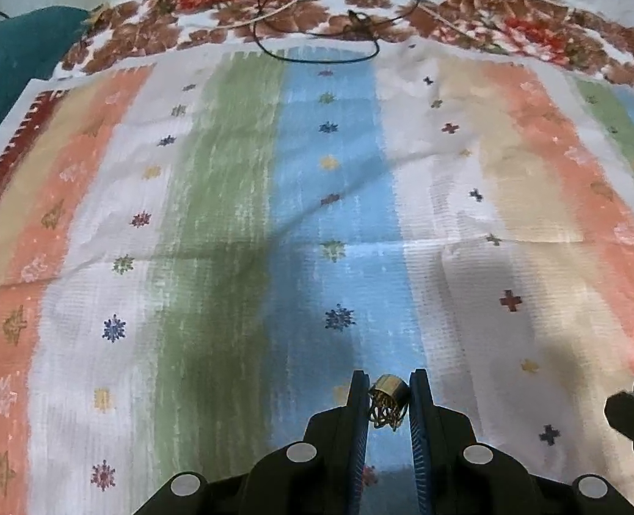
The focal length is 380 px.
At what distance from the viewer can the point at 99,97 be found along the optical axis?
19.35 inches

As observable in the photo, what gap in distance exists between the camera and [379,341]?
0.270 metres

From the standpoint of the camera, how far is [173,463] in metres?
0.216

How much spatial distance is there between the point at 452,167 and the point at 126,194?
1.134 feet

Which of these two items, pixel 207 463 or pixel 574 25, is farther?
pixel 574 25

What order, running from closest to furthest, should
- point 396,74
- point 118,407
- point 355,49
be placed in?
point 118,407 → point 396,74 → point 355,49

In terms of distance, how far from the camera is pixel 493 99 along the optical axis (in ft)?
1.524

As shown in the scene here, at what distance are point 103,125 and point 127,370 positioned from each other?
36.2 centimetres

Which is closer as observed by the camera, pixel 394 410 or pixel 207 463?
pixel 394 410

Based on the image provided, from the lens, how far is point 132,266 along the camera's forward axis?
1.016 ft

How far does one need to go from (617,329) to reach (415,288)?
0.201 meters

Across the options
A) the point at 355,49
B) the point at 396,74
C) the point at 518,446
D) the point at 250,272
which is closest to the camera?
the point at 518,446

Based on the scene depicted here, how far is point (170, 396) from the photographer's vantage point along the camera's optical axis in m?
0.245

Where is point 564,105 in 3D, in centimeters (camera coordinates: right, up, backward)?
(38.2, 26.0, -47.6)

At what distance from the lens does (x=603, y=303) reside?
0.901ft

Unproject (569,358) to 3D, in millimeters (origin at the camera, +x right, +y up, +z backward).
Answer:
(204, -80, -247)

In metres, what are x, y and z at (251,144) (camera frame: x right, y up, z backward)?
(-0.074, 0.124, -0.398)

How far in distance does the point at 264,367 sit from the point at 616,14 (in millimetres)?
1193

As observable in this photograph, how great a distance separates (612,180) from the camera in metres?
0.380

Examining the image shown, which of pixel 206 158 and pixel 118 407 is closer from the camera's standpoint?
pixel 118 407

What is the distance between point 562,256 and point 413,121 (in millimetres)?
233

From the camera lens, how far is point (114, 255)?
0.317m

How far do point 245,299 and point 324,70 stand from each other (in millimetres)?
360
